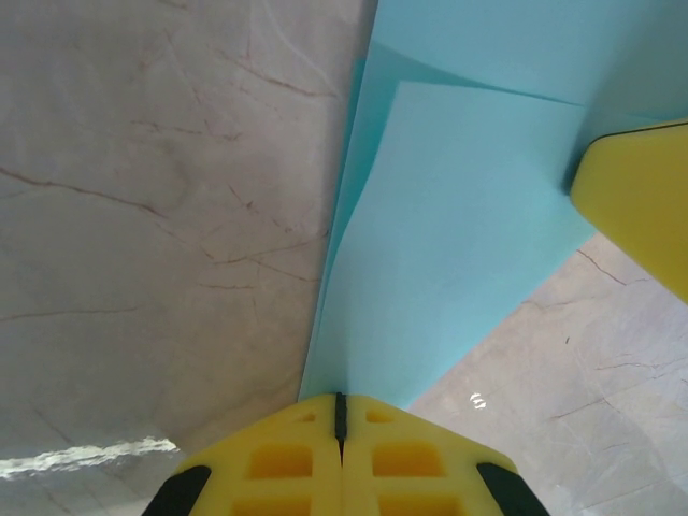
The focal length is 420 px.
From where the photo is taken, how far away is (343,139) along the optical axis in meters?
0.07

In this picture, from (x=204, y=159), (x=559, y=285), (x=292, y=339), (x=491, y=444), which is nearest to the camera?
(x=204, y=159)

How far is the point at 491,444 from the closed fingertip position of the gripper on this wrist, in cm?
6.3

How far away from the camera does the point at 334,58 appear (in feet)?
0.20

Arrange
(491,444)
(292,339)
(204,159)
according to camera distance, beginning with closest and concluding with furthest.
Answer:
(204,159), (292,339), (491,444)

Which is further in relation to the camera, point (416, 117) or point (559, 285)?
point (559, 285)

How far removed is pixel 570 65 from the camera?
3.16 inches

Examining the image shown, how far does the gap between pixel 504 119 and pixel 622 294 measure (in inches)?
3.08

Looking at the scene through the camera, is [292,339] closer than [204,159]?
No

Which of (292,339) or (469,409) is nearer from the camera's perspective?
(292,339)

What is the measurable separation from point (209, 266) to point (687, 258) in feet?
0.26

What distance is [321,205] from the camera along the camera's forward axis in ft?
0.23

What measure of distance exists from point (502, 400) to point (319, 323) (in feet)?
0.23

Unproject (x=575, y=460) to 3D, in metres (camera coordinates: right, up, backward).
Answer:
(0.092, -0.077, -0.161)

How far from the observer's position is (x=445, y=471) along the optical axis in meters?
0.06

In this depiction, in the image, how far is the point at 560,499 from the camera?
171mm

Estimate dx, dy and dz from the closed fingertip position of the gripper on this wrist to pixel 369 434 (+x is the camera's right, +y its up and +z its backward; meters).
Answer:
(0.005, 0.005, 0.021)

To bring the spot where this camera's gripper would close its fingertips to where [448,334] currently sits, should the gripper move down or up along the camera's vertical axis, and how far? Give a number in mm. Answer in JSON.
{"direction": "up", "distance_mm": 18}

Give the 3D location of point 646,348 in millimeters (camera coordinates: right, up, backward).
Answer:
(107, -31, -145)

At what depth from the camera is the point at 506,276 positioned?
9.8cm

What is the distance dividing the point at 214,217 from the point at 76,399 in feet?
0.12

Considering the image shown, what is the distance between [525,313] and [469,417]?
1.33 inches

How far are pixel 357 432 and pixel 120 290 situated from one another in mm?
45

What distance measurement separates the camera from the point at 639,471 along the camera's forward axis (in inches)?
7.68

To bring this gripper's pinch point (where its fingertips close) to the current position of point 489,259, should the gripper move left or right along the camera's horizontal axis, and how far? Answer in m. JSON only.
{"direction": "right", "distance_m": 0.033}

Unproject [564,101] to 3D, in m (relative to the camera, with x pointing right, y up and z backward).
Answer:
(0.045, 0.031, -0.083)

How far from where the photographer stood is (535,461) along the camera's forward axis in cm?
14.7
